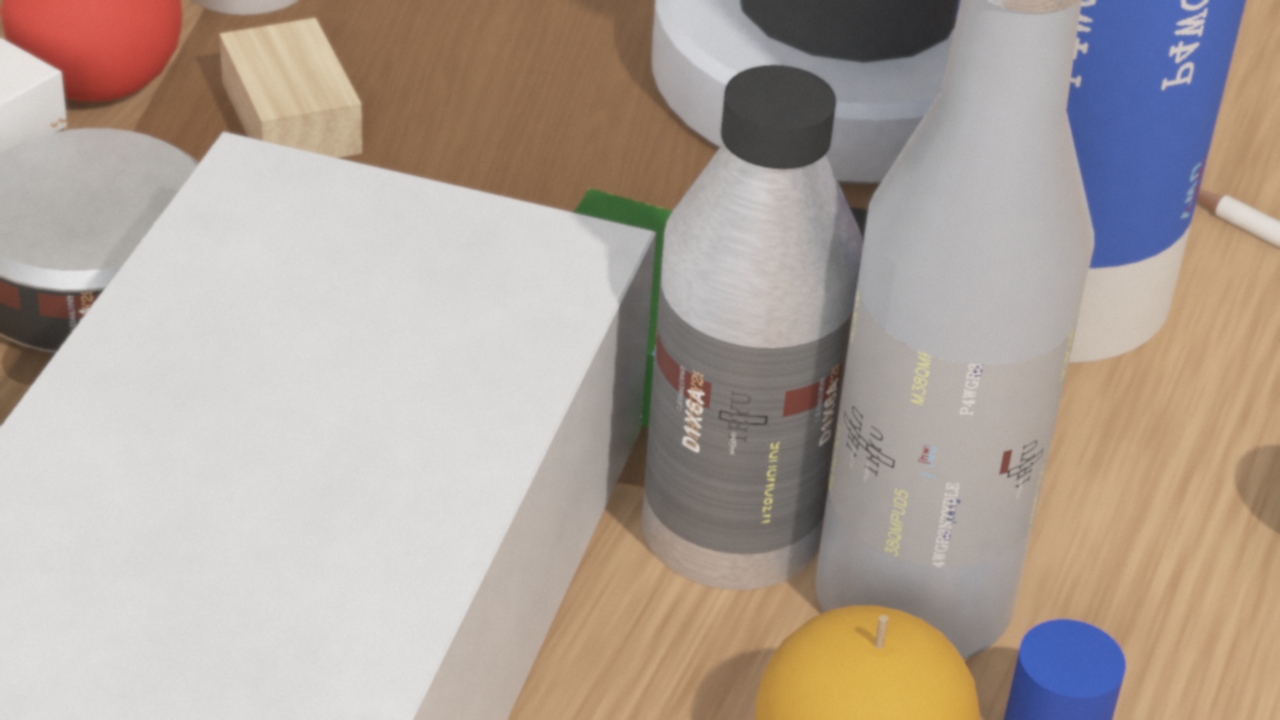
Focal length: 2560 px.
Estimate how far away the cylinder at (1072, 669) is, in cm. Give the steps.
Real size ~ 3.0 cm
Endpoints: (1015, 669), (1125, 669)
Size in pixels = 1125 - 1015 = 110 px
Distance from the camera = focal length * real size / size in pixels = 2560 * 3.0 / 110 = 69.8 cm
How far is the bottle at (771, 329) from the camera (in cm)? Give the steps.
Real size ~ 5.4 cm
Endpoints: (658, 313), (848, 340)
Size in pixels = sqrt((848 - 658)**2 + (340 - 313)**2) = 192 px
Distance from the camera = focal length * real size / size in pixels = 2560 * 5.4 / 192 = 72.0 cm
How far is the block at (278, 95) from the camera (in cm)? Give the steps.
Real size ~ 4.5 cm
Endpoints: (232, 103), (349, 83)
Size in pixels = sqrt((349 - 232)**2 + (103 - 83)**2) = 119 px
Distance from the camera = focal length * real size / size in pixels = 2560 * 4.5 / 119 = 96.8 cm
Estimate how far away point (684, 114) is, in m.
0.94
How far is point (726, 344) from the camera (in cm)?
70.3
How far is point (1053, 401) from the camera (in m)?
0.69
